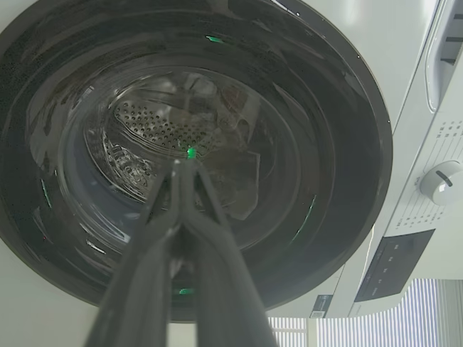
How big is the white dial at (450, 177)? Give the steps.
True size ≈ 5.5 cm
Endpoints: (431, 200), (461, 165)
Size in pixels = sqrt((461 - 431)^2 + (200 - 165)^2) = 46 px
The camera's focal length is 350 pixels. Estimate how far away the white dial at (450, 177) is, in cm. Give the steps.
Distance = focal length * true size / size in pixels = 350 * 5.5 / 46 = 41.8 cm
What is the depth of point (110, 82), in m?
0.401
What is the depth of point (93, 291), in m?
0.517
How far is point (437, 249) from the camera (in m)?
0.631
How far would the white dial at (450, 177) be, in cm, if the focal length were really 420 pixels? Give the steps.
Distance = focal length * true size / size in pixels = 420 * 5.5 / 46 = 50.2 cm
